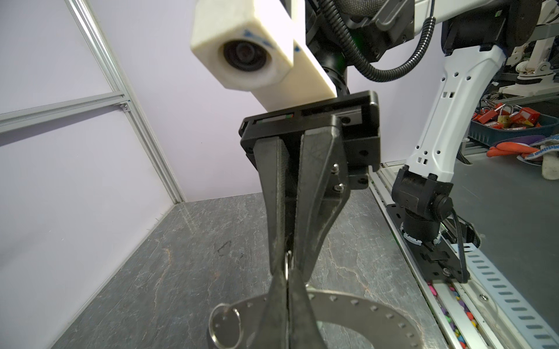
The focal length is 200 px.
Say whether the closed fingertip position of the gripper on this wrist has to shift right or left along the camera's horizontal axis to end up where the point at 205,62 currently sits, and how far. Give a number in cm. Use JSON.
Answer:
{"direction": "left", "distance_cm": 3.0}

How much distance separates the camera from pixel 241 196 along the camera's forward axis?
70.9 cm

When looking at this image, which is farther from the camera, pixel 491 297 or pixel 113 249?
pixel 113 249

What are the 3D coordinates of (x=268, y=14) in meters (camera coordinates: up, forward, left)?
(0.051, 0.067, 0.005)

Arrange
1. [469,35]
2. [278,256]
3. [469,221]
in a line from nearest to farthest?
[278,256] < [469,35] < [469,221]

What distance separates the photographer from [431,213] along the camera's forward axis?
34.1 cm

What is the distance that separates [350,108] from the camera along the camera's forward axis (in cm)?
12.5

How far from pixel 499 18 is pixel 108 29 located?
88.0 centimetres

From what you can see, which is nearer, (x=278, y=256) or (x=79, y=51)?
(x=278, y=256)

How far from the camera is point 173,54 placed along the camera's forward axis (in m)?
0.587

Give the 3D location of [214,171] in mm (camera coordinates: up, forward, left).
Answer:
(4, 748, 261)

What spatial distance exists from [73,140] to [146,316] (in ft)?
1.473

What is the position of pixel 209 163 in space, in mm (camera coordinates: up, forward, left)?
(29, 737, 274)

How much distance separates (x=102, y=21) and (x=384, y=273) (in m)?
0.941

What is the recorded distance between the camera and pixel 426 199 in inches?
13.10

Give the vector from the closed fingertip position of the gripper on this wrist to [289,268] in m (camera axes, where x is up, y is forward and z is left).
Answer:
(0.004, 0.008, -0.004)

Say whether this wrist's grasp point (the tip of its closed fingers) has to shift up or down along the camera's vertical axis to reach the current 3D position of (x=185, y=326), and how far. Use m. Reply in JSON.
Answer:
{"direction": "down", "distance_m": 0.218}

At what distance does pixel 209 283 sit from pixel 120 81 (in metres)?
0.633

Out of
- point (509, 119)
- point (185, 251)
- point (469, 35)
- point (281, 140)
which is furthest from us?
point (509, 119)

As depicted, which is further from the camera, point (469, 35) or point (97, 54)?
point (97, 54)

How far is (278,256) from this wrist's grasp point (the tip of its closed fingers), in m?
0.014

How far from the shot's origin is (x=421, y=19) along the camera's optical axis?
21.5cm

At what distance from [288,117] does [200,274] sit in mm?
457

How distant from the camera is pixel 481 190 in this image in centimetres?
48.7

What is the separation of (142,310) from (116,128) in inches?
19.88

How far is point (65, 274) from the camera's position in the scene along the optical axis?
0.452m

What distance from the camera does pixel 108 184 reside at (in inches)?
22.48
